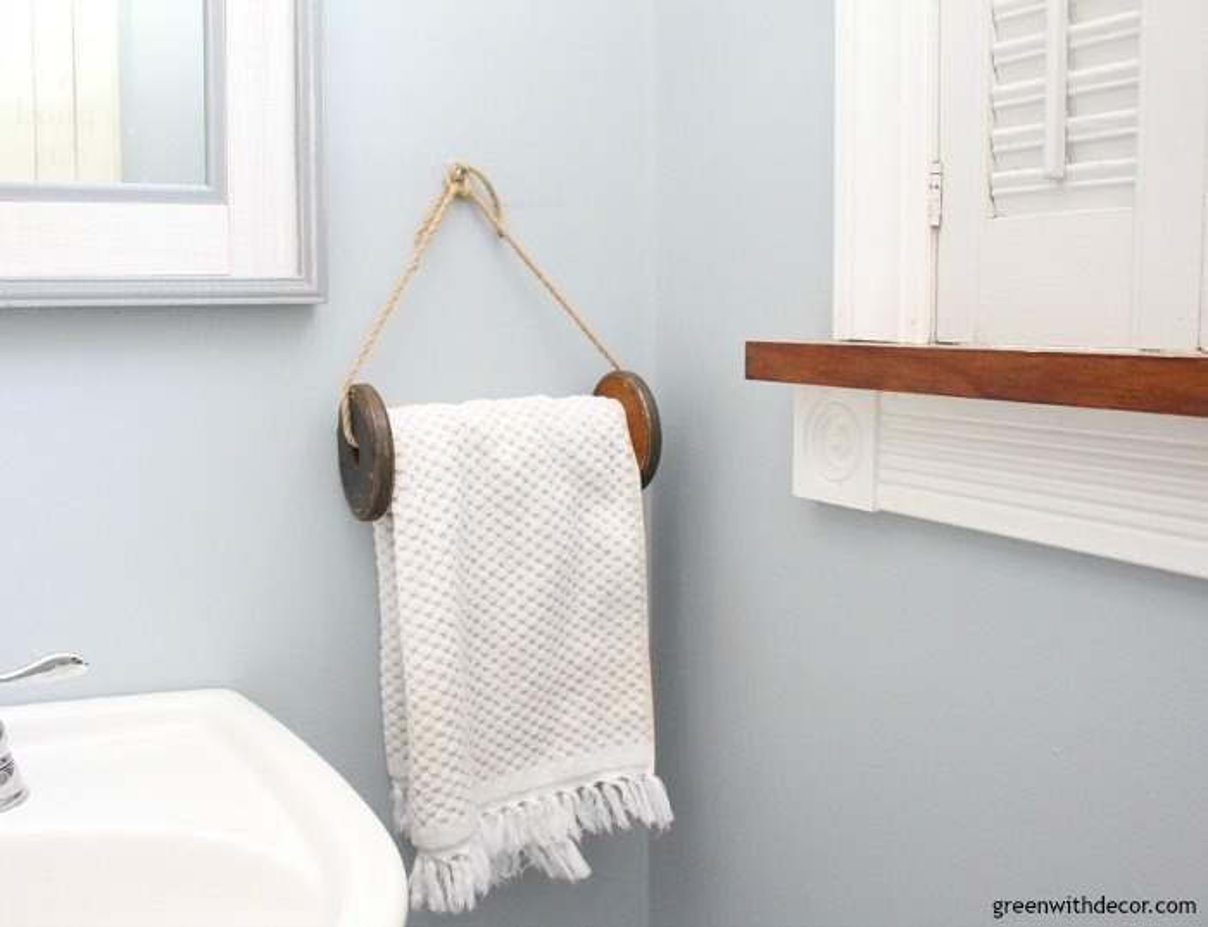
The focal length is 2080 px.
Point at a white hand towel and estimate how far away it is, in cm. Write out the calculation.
Pixel: (513, 639)
Edges: (506, 877), (516, 401)
Size in the image = √((516 - 506)² + (877 - 401)²) = 476 px
Real size ≈ 37.6 cm
Depth = focal length · real size / size in the image = 2080 · 37.6 / 476 = 164.3 cm
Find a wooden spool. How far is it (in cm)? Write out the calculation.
Pixel: (380, 439)
Edges: (342, 456), (656, 415)
Size in the image = √((656 - 342)² + (456 - 415)²) = 317 px
Real size ≈ 24.3 cm
Depth = focal length · real size / size in the image = 2080 · 24.3 / 317 = 159.4 cm
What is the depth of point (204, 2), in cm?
155.8
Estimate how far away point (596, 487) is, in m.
1.678
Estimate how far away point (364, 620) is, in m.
1.681
